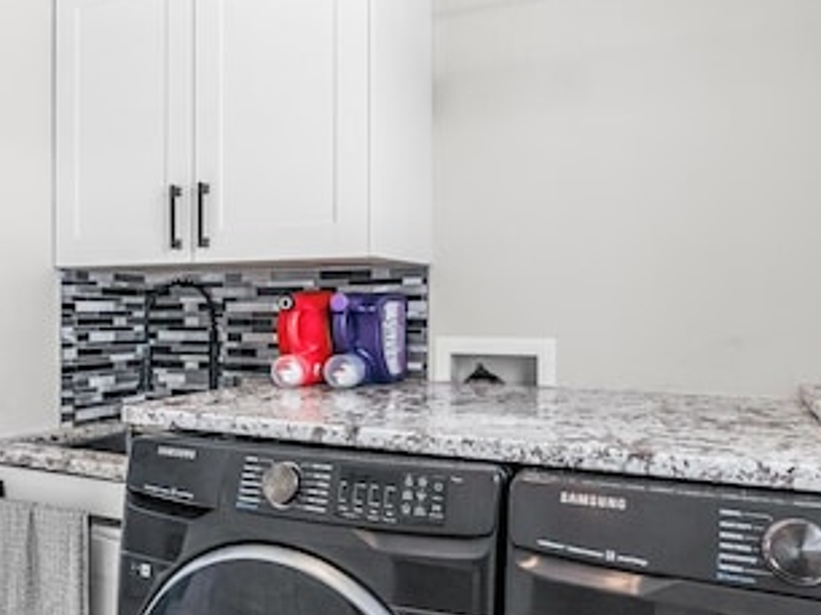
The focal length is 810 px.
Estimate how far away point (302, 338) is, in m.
1.948
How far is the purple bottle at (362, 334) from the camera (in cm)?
195.7
